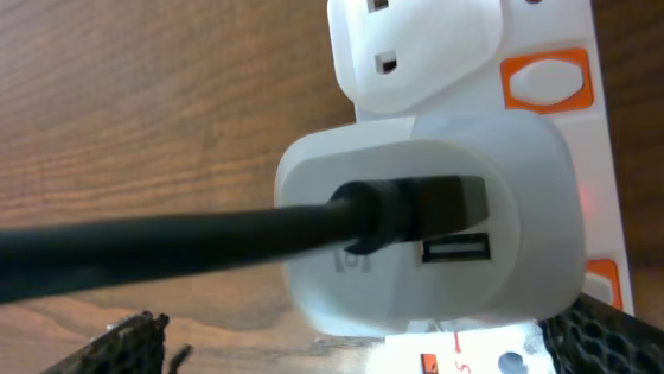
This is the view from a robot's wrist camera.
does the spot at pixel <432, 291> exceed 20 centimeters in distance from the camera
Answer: No
